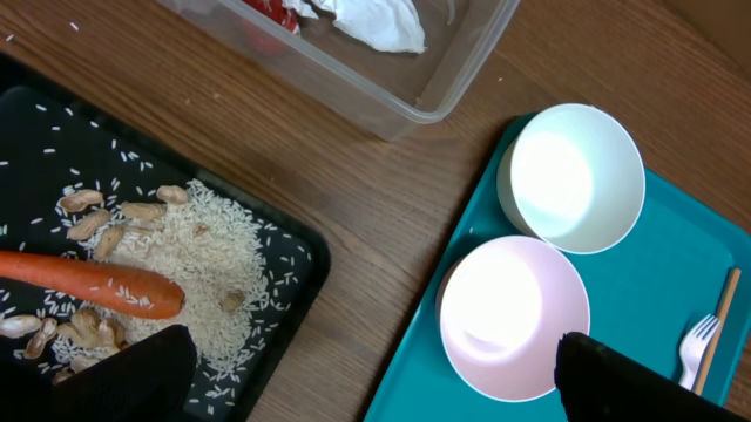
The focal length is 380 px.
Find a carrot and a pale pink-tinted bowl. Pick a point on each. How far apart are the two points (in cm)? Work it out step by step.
Carrot: pixel (79, 279), depth ≈ 25.1 cm
Pale pink-tinted bowl: pixel (509, 376), depth ≈ 30.2 cm
Gap in the image plane ≈ 31.6 cm
Depth gap = 30.2 - 25.1 = 5.1 cm
Total distance = sqrt(gap in the image plane^2 + depth gap^2) = sqrt(31.6^2 + 5.1^2) = 32.0 cm
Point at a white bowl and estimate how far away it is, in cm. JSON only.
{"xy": [572, 183], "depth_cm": 34.7}
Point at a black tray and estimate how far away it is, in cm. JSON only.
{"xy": [35, 176], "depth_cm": 26.6}
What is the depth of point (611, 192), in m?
0.328
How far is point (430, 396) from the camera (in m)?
0.311
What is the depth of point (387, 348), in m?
0.308
